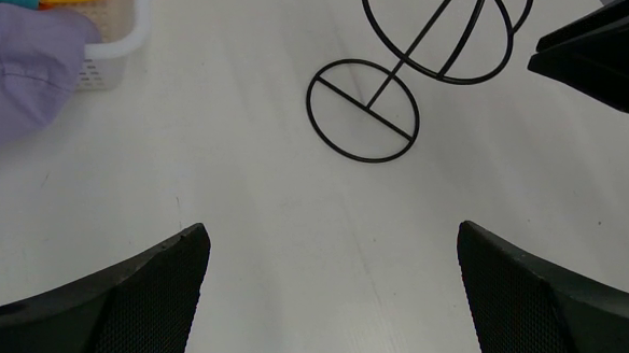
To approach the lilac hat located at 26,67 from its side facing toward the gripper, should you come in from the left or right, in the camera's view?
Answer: right
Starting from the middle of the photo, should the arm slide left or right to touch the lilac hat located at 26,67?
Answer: left
